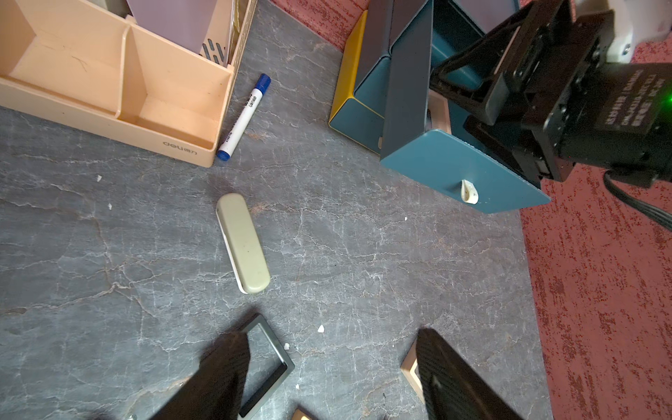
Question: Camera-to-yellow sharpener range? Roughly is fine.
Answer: no yellow sharpener in this image

Question: Give me the depth of the grey-green eraser-like block. Roughly is fine.
Answer: 251mm

